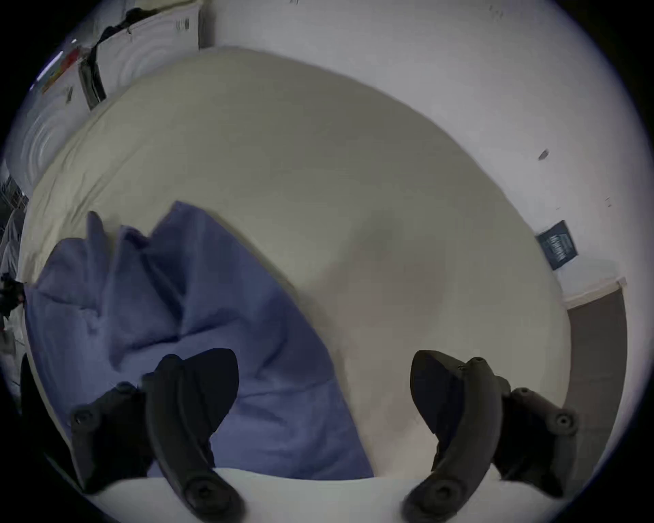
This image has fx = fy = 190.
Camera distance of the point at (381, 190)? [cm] I'd say 21.6 cm.
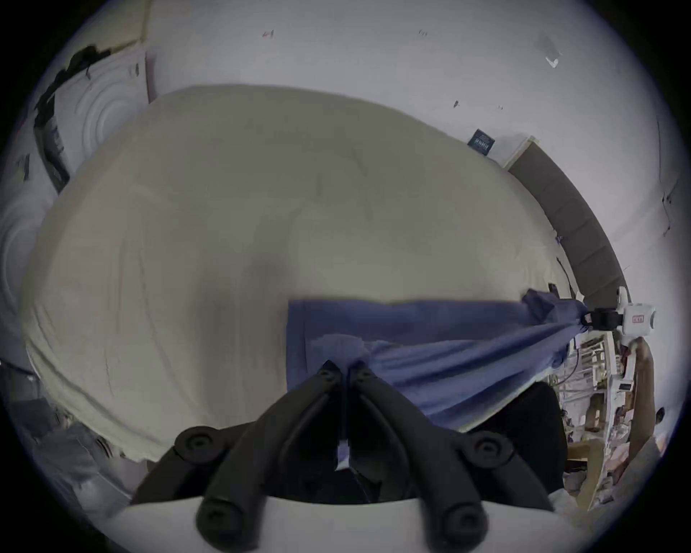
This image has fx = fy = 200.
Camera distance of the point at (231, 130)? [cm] I'd say 32.5 cm.
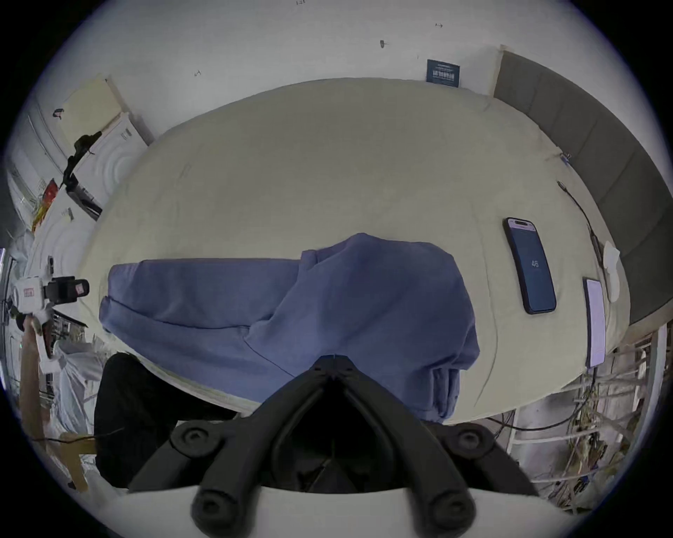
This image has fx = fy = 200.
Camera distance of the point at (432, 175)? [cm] I'd say 27.6 cm.
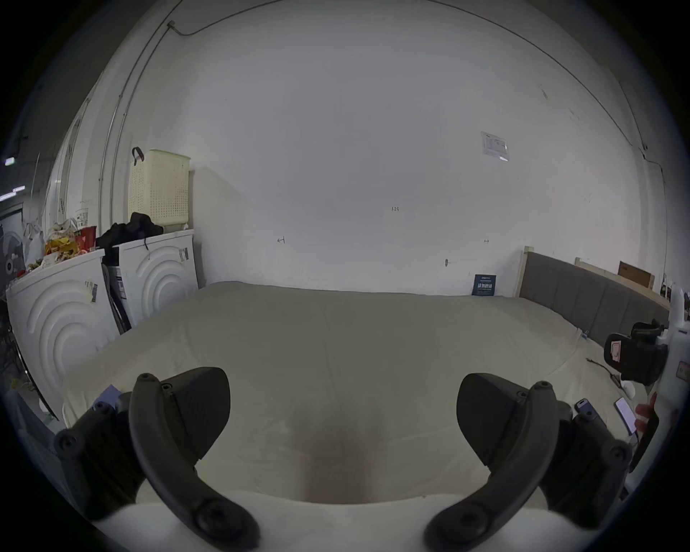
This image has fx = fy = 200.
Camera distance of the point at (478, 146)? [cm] I'd say 89.7 cm.
